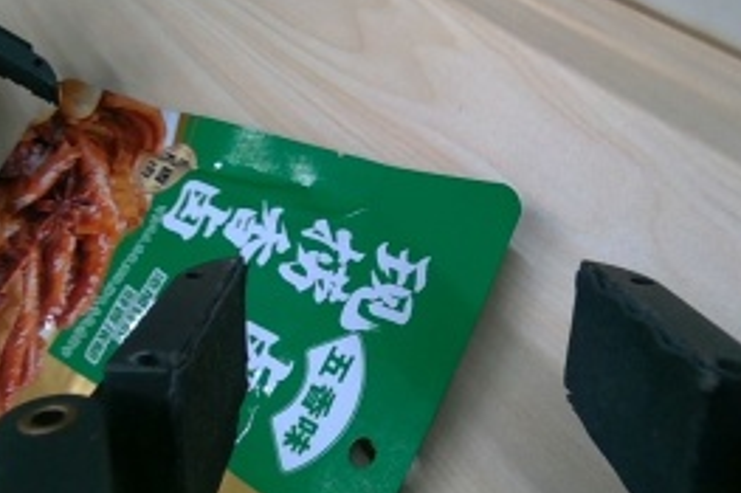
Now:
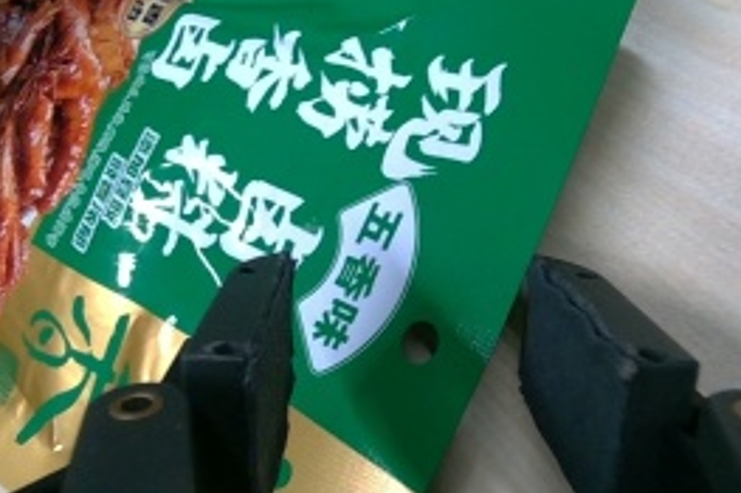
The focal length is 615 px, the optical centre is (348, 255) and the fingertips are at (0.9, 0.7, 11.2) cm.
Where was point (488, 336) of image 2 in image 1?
[410, 451]
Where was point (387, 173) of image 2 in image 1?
[344, 325]
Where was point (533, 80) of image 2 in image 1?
[449, 271]
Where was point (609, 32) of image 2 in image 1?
[498, 246]
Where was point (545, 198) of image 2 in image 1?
[452, 355]
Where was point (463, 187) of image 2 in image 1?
[398, 342]
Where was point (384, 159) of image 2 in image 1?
[342, 314]
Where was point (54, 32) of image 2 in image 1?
[76, 175]
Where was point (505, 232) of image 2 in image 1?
[426, 377]
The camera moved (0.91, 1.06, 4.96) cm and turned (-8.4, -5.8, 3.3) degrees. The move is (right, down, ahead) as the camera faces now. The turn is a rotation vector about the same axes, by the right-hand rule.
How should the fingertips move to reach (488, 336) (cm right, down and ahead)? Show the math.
Same point in image 1: (410, 451)
Lens distortion: small, but the point shifts too little to triangulate reliably
Estimated depth ≈ 10.3 cm
Right of the camera = (x - centre x) · depth / focal length = (488 - 348) · 10.3 / 615 = 2.3 cm
Down from the camera = (y - centre y) · depth / focal length = (336 - 255) · 10.3 / 615 = 1.4 cm
Offset = (right, down, depth) - fingertips = (2.3, 1.4, 10.3) - (0.9, 0.7, 11.2) = (1.4, 0.7, -0.9) cm
Would closing now pinch that exact spot? yes
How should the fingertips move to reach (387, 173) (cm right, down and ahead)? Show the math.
Same point in image 1: (344, 325)
Lens distortion: small
Without the rotation = (344, 325) rotated by (8.4, 5.8, -3.3) degrees = (408, 233)
Parallax in y = 233 - 173 = 60 px
Pixels from centre = 233 - 255 = -22 px
Depth = (focal length · move down - pixels from centre · move ahead) / parallax = (615 · 1.06 - (-22) · 4.96) / 60 = (651.9 - (-109.12)) / 60 = 761.02 / 60 = 12.7 cm
Right of the camera = (x - centre x) · depth / focal length = (387 - 348) · 12.7 / 615 = 0.8 cm
Down from the camera = (y - centre y) · depth / focal length = (173 - 255) · 12.7 / 615 = -1.7 cm
Offset = (right, down, depth) - fingertips = (0.8, -1.7, 12.7) - (0.9, 0.7, 11.2) = (-0.1, -2.4, 1.5) cm
Would closing now pinch that exact spot? no
